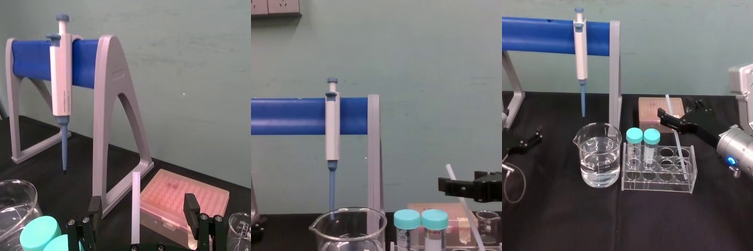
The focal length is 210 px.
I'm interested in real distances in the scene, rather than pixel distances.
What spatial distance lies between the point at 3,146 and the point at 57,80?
0.392 m

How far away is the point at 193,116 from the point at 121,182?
0.390 m

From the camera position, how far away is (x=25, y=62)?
1.364ft

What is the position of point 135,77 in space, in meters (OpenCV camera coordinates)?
(0.035, -0.171, 0.741)

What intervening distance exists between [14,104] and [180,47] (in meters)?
0.469

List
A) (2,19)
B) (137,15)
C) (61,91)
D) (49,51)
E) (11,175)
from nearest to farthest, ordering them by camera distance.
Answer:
(61,91) → (49,51) → (11,175) → (137,15) → (2,19)

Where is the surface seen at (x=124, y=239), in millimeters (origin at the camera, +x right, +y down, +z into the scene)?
(-1, 172, 306)

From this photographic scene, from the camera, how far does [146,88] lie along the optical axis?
73.4 centimetres

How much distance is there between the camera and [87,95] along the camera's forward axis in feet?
2.977

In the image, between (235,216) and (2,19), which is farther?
(2,19)

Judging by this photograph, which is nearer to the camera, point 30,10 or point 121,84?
point 121,84

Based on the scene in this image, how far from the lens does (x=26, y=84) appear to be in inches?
47.46

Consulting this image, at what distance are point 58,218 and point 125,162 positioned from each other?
18.4 centimetres

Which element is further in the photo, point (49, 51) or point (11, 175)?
point (11, 175)

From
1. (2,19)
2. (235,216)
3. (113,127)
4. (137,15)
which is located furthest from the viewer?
(2,19)

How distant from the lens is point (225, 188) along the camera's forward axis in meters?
0.373

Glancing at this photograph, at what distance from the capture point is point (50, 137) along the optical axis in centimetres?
61.9

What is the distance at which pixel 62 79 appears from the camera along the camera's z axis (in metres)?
0.310

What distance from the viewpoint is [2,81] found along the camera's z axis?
1.341 meters

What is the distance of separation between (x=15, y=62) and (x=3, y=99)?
119.1 cm

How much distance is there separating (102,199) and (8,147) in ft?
1.251

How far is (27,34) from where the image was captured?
0.990 metres

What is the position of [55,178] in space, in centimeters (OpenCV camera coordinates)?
(-15.1, 11.4, 44.5)
